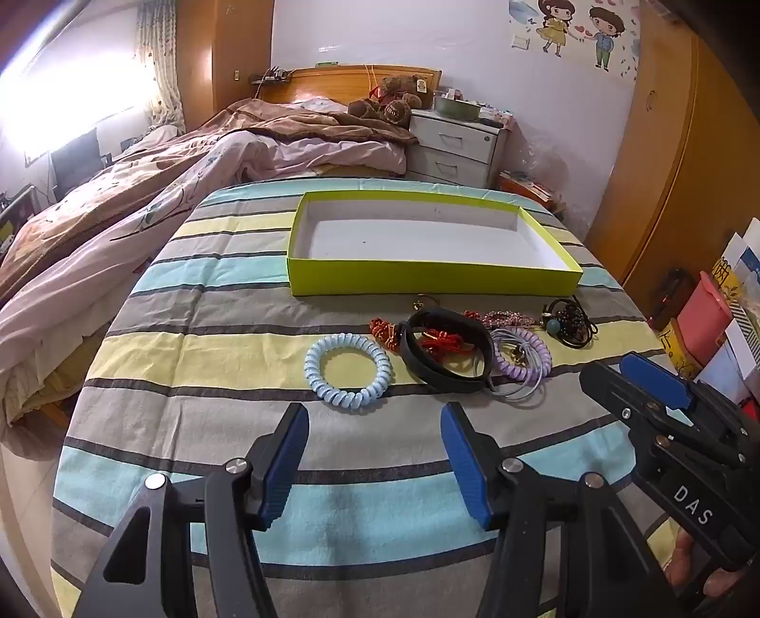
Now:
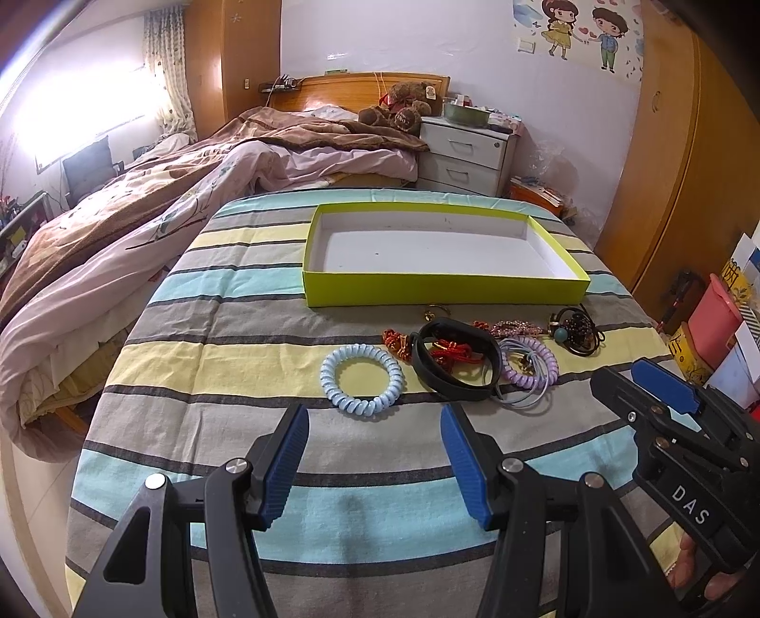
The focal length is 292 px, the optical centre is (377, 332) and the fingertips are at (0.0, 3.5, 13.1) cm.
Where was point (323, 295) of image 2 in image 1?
[308, 284]
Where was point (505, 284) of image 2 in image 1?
[496, 273]
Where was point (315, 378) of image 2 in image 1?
[299, 369]
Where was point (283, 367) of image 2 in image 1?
[266, 358]
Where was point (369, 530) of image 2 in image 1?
[359, 530]
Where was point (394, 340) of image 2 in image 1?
[381, 330]
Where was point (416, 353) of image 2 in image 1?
[405, 343]
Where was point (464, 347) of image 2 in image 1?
[455, 338]
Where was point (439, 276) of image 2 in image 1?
[429, 263]
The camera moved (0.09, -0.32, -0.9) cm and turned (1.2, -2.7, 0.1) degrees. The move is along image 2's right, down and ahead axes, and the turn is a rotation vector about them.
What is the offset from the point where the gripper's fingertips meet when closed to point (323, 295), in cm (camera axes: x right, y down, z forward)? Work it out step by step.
Match in image 1: (308, 284)
Lens distortion: small
Corrected for the turn = (308, 284) rotated by (-1.2, 2.7, -0.1) degrees = (322, 291)
Parallax in y = 291 - 295 = -4 px, too small to triangulate
Estimated depth ~ 22.9 cm
Right of the camera = (x - centre x) * depth / focal length = (323 - 377) * 22.9 / 292 = -4.2 cm
Down from the camera = (y - centre y) * depth / focal length = (295 - 332) * 22.9 / 292 = -2.9 cm
From the fingertips = (right, down, depth) - fingertips = (-4.2, -2.9, 22.9) - (0.0, 3.5, 13.1) = (-4.2, -6.4, 9.8) cm
Between the fingers? no
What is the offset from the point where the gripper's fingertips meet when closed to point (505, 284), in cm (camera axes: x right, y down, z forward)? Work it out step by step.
Match in image 1: (496, 273)
Lens distortion: small
Corrected for the turn = (496, 273) rotated by (-1.2, 2.7, -0.1) degrees = (512, 278)
Parallax in x = 512 - 505 = 7 px, too small to triangulate
Estimated depth ~ 23.3 cm
Right of the camera ~ 11.1 cm
Down from the camera ~ -4.2 cm
From the fingertips = (right, down, depth) - fingertips = (11.1, -4.2, 23.3) - (0.0, 3.5, 13.1) = (11.1, -7.7, 10.2) cm
Between the fingers? no
